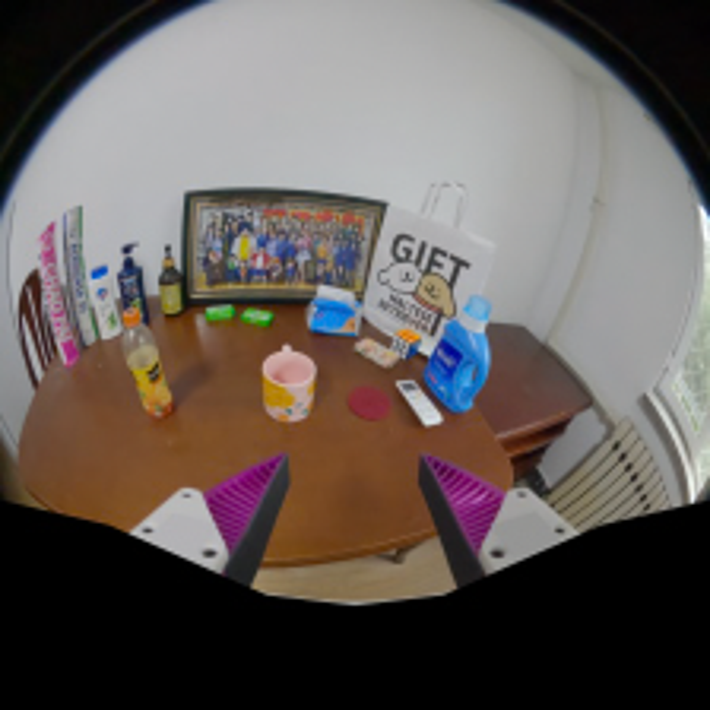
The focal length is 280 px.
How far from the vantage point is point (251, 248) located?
73.1 cm

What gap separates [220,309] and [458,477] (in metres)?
0.756

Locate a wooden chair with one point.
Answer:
(36, 321)

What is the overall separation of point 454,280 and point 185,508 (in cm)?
66.2

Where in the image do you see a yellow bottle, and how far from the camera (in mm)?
(147, 375), 358 mm

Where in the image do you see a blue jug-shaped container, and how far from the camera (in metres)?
(464, 359), 0.542 metres

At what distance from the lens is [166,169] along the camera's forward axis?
53.0 centimetres

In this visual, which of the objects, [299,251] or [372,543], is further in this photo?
[299,251]

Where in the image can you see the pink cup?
(290,385)

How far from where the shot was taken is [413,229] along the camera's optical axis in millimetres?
646

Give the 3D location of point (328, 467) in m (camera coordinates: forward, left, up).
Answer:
(0.427, 0.047, -0.187)

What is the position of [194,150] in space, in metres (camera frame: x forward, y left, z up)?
(0.532, 0.481, 0.603)

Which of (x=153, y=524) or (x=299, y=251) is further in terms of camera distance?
(x=299, y=251)

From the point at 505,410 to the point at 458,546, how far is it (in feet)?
2.561

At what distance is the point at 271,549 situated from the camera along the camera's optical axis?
29.5 centimetres

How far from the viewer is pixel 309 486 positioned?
0.392 metres

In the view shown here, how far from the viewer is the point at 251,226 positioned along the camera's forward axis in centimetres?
70.3

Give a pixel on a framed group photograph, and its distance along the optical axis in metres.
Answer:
(283, 245), 0.758 metres

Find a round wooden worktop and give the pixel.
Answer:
[191, 470]

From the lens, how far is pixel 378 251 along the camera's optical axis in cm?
73.4

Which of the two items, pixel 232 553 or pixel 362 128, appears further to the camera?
pixel 362 128

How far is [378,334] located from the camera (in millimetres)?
803

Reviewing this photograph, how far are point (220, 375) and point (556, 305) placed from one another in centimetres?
149.6
